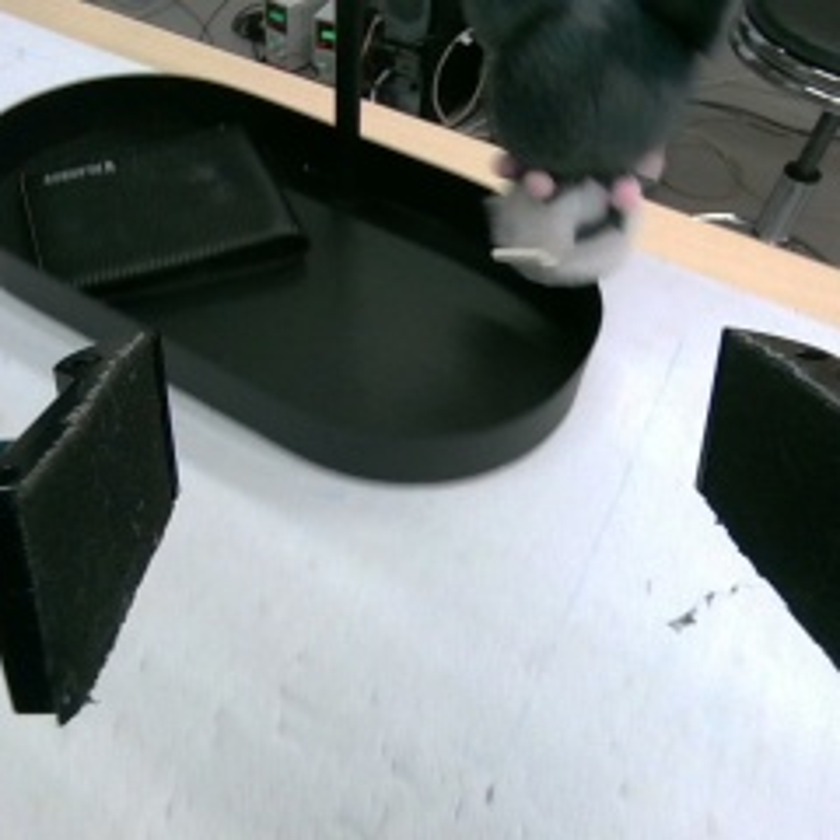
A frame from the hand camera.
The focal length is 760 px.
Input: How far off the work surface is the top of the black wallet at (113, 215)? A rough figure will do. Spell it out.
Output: two centimetres
